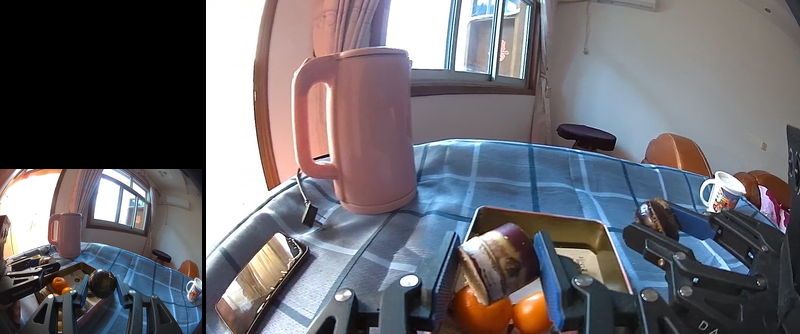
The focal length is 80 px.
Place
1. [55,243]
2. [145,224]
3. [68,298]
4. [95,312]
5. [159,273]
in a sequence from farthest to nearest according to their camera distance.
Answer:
[145,224], [55,243], [159,273], [95,312], [68,298]

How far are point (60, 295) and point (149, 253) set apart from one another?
251.1 cm

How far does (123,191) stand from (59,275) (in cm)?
181.8

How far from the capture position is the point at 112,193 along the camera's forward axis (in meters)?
1.10

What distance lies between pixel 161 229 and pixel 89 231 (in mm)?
2180

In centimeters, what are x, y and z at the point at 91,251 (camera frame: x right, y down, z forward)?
(-5.8, -2.7, 44.0)

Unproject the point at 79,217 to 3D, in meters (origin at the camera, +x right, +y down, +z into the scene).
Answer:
(-0.112, -0.194, 0.346)

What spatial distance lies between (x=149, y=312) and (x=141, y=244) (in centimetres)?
228.7

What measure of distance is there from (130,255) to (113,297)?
25.4 centimetres

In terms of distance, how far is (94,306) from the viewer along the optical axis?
0.413ft

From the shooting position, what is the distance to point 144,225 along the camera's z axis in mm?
1885

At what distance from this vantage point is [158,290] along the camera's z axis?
22.8 cm

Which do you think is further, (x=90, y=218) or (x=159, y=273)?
(x=90, y=218)

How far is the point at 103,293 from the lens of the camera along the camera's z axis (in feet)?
0.31

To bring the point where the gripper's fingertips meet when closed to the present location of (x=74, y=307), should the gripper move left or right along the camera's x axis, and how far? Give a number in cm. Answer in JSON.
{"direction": "left", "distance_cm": 2.9}

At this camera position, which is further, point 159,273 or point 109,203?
point 109,203

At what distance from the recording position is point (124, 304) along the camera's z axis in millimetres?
64

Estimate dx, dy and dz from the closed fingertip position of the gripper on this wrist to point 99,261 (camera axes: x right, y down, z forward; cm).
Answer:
(-1.1, -1.5, 25.2)

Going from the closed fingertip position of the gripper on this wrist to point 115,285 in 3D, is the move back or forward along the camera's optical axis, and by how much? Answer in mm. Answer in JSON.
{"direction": "back", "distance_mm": 26}

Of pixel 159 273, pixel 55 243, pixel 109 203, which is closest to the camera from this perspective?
pixel 159 273

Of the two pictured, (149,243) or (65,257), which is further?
(149,243)

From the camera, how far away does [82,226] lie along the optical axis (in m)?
1.07

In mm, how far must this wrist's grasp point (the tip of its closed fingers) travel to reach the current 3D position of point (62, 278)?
131

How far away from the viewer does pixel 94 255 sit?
41.2 cm

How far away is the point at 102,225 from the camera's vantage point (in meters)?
1.23

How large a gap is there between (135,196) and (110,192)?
0.77m

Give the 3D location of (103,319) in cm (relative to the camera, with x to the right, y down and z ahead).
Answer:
(0.3, 14.5, 13.6)
